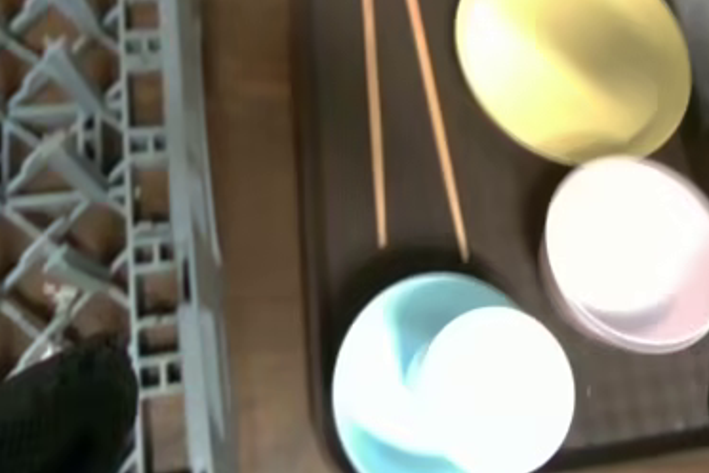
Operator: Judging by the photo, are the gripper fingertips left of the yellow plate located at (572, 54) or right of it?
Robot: Left.
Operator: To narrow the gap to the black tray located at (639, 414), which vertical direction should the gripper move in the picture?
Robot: Down.
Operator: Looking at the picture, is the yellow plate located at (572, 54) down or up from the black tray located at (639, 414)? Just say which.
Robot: Up.
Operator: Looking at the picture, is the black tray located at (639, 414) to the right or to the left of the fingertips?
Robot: Right.
